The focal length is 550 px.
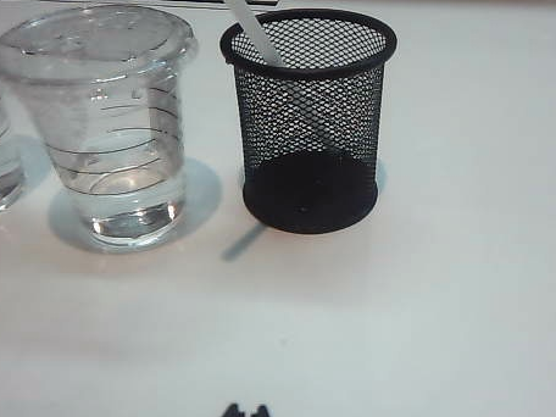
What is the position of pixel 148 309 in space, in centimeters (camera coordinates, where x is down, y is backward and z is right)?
(4.9, -27.4, -6.3)

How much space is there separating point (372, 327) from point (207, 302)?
0.08 metres

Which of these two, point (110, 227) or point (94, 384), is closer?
point (94, 384)

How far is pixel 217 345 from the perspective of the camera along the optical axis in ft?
0.84

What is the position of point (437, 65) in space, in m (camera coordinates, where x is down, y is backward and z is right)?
(-0.127, -0.489, 0.141)

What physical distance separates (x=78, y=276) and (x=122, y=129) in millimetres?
85

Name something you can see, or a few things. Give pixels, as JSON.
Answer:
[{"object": "mesh holder", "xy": [311, 124]}]

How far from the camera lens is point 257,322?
265 millimetres

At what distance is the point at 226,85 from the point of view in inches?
18.38

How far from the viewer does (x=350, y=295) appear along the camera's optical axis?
0.28 metres

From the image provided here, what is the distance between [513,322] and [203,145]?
234 millimetres

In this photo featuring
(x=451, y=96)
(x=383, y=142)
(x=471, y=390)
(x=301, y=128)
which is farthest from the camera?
(x=451, y=96)

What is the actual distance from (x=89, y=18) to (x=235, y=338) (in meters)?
0.17

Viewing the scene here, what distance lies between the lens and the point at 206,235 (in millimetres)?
316

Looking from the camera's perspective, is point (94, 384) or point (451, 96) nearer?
point (94, 384)

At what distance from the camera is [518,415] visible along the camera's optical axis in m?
0.22

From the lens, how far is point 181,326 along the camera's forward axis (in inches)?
10.43

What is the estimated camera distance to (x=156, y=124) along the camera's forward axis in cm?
27.1
